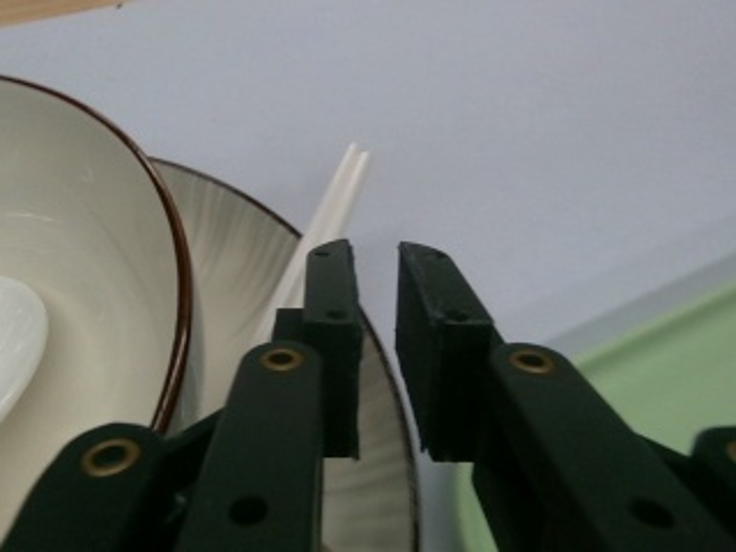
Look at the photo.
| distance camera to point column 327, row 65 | 21.2 centimeters |
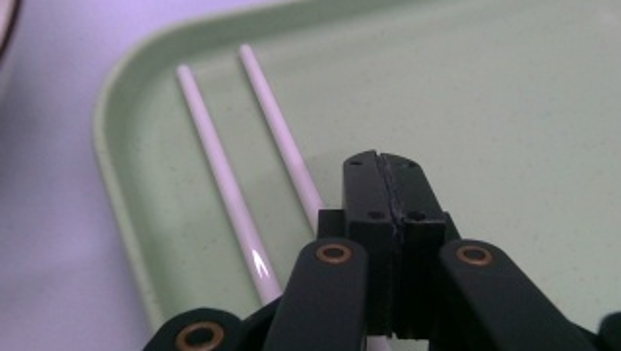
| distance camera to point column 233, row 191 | 10.8 centimeters |
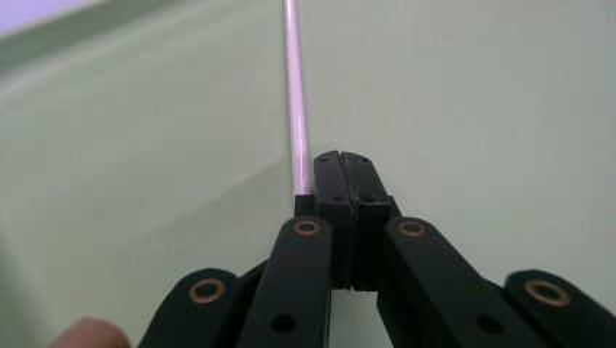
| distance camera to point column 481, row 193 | 11.9 centimeters |
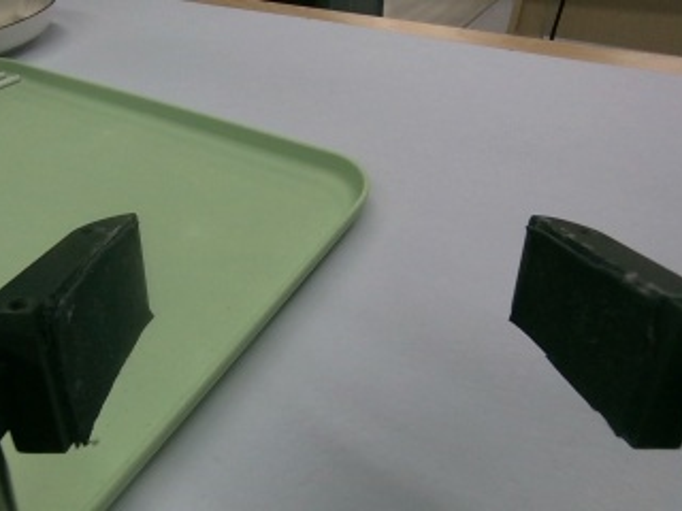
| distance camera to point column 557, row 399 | 16.8 centimeters |
